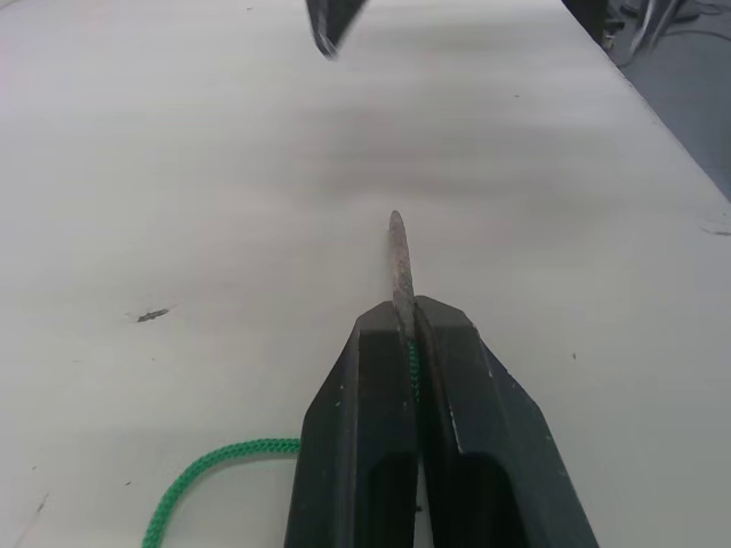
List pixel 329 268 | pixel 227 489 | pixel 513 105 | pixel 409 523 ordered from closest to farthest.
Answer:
1. pixel 409 523
2. pixel 227 489
3. pixel 329 268
4. pixel 513 105

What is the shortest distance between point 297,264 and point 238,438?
0.172 ft

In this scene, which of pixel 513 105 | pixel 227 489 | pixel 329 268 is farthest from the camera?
pixel 513 105

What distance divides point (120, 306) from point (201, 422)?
0.162 ft

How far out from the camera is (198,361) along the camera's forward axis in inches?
4.35

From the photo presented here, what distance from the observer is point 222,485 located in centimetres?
8.9

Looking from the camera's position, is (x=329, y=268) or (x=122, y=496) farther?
(x=329, y=268)

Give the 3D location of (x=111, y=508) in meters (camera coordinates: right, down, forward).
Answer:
(-0.050, 0.047, 0.089)

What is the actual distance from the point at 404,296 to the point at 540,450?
0.153 ft

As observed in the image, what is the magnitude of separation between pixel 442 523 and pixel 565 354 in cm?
5.7

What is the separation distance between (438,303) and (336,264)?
0.05 meters

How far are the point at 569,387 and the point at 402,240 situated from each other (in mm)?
57

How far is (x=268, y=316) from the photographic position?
118 millimetres

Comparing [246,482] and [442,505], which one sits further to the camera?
[246,482]

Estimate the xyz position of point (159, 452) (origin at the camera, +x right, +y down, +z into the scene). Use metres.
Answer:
(-0.044, 0.038, 0.095)

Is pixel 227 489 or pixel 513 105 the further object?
pixel 513 105

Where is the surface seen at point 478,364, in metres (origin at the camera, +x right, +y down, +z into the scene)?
(0.018, 0.014, 0.070)

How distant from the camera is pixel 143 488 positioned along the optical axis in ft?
0.30

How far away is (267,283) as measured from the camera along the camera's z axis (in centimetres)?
12.7

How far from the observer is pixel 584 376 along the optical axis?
0.334 ft

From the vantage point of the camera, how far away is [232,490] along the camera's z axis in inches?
3.49

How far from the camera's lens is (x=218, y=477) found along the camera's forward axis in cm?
9.0

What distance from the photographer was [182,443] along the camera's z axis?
96 millimetres
